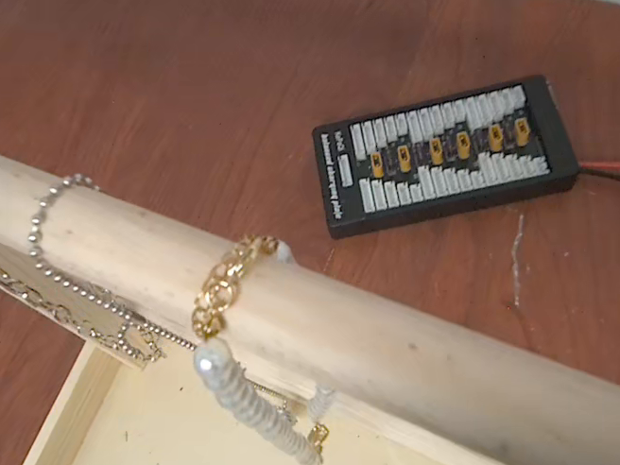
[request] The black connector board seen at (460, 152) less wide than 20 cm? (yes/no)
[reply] yes
